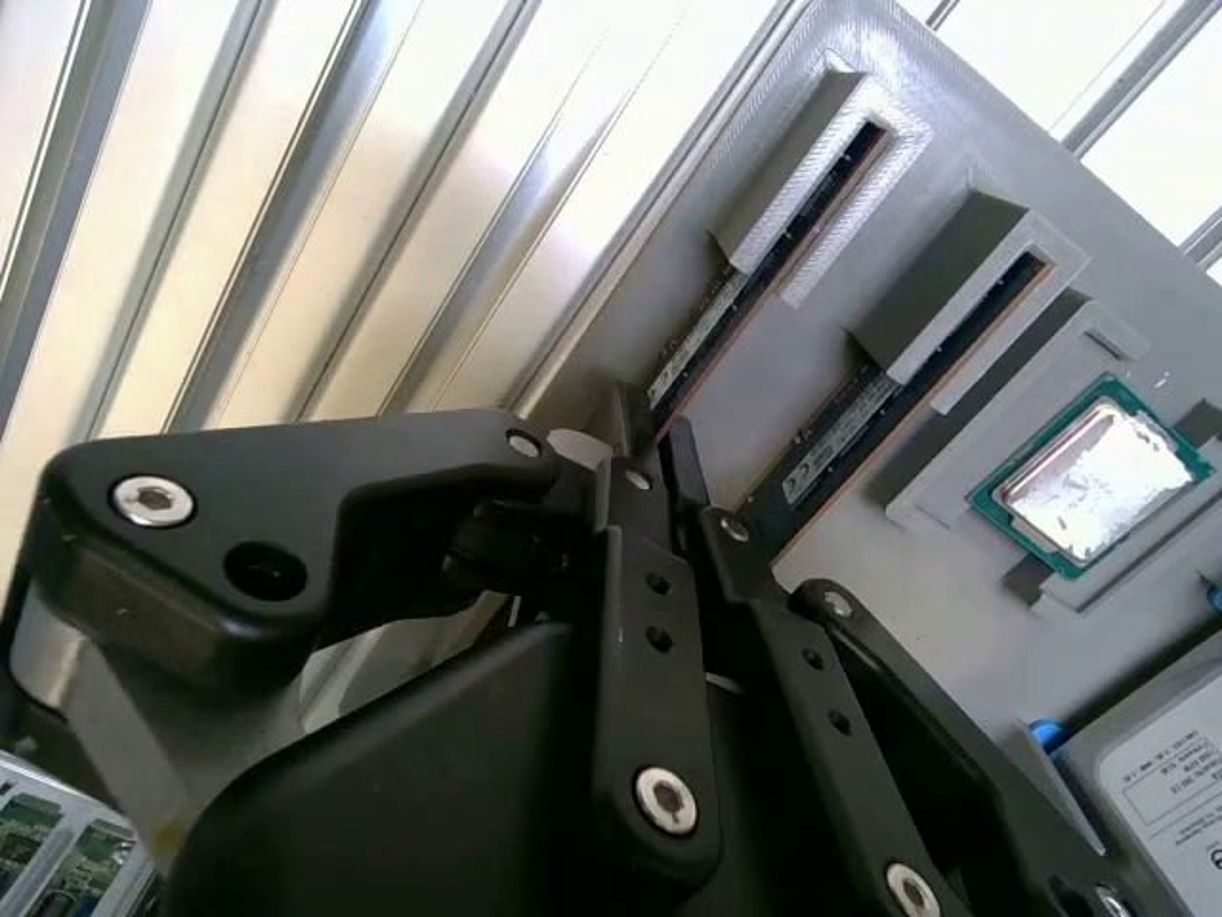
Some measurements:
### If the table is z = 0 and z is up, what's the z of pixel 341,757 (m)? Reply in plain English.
It's 0.114 meters up.

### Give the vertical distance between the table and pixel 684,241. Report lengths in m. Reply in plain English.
It's 0.000 meters up.

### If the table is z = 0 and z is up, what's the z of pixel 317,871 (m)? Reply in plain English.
Its height is 0.123 meters.

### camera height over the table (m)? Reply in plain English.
It's 0.157 meters up.

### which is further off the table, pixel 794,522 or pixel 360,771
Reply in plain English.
Pixel 360,771 is higher.

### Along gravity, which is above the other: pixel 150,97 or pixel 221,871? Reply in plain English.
It's pixel 221,871.

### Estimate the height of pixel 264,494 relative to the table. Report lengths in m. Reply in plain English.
It's 0.093 meters up.

